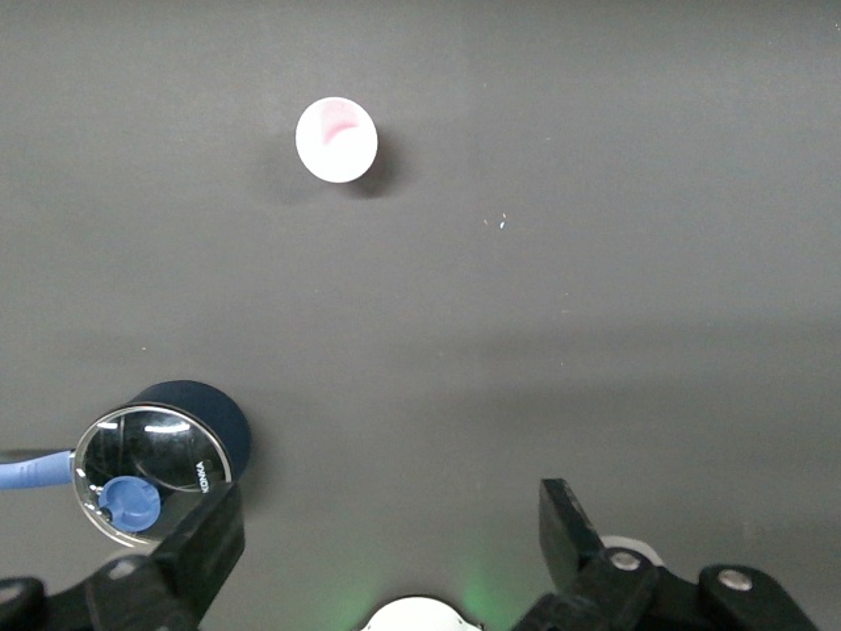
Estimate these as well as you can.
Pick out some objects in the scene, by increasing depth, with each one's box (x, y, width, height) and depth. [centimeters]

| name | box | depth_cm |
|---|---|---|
| white cup | [296, 97, 82, 86] | 54.2 |
| blue pot with glass lid | [0, 380, 251, 167] | 56.1 |

